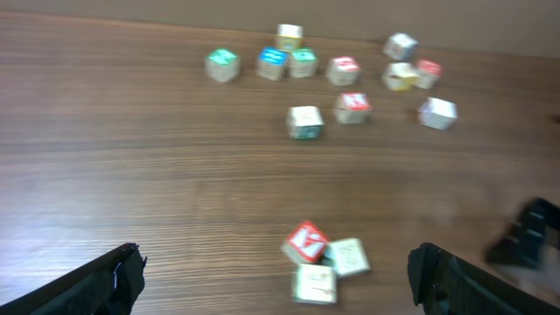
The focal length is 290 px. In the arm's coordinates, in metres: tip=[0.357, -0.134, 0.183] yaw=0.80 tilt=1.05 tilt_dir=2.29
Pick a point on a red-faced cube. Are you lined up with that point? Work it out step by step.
Red-faced cube: pixel (304, 246)
Where the gripper would land, going straight down: (248, 313)
Error right in the picture ≈ 0.046 m
Error up in the picture ≈ 0.054 m
Picture right, in the arm's axes = (cos(yaw), sin(yaw)) = (cos(0.80), sin(0.80)) = (0.697, 0.717)
Picture up, in the arm's axes = (-sin(yaw), cos(yaw)) = (-0.717, 0.697)
Move = error right · picture right + error up · picture up = 0.046 · (0.697, 0.717) + 0.054 · (-0.717, 0.697) = (-0.007, 0.071) m
New position = tip + move = (0.357, -0.134) + (-0.007, 0.071) = (0.350, -0.063) m
Length of the move = √((-0.007)² + 0.071²) = 0.071 m
Lined up (within 0.02 m)? 0.071 ≥ 0.02, so no
